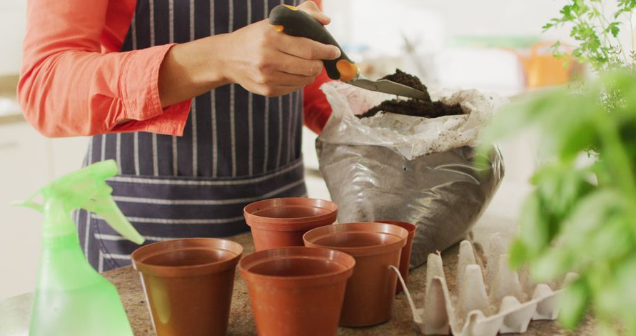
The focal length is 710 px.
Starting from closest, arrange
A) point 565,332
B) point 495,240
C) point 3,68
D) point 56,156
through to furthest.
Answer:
point 565,332 → point 495,240 → point 56,156 → point 3,68

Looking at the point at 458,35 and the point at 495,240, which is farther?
the point at 458,35

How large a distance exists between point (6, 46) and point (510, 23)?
2.18 m

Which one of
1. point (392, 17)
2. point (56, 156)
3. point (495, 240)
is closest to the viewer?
point (495, 240)

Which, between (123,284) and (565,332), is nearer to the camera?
(565,332)

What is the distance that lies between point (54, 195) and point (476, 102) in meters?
0.62

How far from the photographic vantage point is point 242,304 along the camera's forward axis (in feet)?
2.74

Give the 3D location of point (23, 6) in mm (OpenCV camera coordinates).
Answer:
(-1214, -668, 2992)

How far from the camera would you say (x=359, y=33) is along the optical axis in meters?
3.76

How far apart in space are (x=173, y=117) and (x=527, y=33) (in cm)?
253

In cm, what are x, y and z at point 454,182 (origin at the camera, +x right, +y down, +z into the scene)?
(19, 2, 101)

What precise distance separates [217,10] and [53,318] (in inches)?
25.9

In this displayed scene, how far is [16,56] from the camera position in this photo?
9.73 ft

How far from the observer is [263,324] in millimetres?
668

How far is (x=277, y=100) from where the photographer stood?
128 centimetres

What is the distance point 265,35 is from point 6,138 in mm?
1656

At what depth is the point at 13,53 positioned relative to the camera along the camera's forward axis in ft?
9.69

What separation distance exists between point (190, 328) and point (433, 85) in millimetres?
690

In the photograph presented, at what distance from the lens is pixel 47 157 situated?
7.96ft

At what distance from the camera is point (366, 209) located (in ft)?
3.30

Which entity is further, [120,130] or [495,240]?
[120,130]

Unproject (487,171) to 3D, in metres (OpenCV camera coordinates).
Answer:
(0.25, 0.00, 1.06)

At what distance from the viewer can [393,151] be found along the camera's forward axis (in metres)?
1.00
